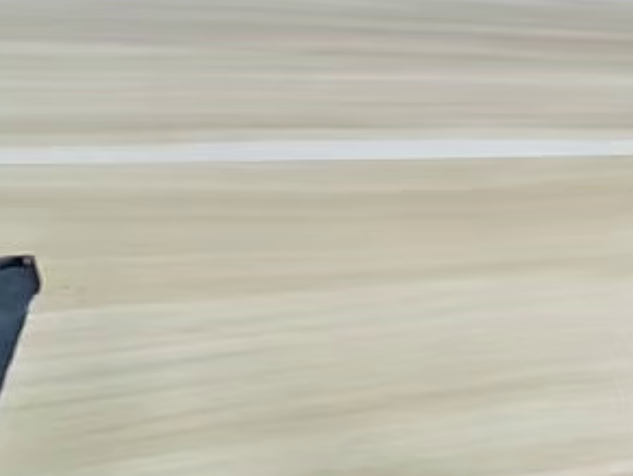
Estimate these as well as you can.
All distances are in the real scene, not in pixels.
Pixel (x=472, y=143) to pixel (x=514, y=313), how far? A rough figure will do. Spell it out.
eight centimetres

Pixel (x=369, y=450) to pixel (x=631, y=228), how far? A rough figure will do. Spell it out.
fourteen centimetres

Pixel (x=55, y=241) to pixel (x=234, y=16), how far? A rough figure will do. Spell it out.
fifteen centimetres

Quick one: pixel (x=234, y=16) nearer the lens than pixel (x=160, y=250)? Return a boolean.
false

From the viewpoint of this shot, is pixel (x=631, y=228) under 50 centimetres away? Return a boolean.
true

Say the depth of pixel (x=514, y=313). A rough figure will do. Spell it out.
twenty centimetres

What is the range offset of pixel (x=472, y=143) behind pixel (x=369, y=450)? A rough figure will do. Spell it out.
nine centimetres

